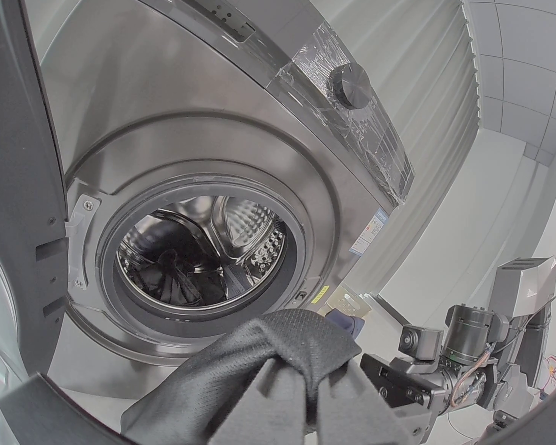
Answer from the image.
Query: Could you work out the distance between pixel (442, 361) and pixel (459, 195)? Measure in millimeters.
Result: 2651
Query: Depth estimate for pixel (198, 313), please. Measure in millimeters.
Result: 388
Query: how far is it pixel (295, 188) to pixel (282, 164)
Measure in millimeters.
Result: 43
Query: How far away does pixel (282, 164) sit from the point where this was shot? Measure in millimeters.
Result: 242
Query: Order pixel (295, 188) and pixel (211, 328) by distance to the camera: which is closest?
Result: pixel (295, 188)
